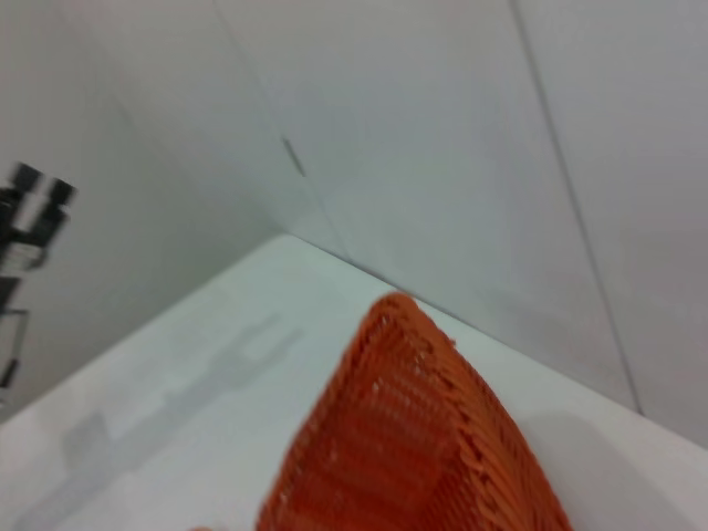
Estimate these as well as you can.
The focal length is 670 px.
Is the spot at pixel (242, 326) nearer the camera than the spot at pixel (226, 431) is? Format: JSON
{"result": false}
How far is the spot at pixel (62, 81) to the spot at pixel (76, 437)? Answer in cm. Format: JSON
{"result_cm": 66.6}
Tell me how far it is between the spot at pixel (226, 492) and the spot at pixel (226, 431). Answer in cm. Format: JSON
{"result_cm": 7.7}
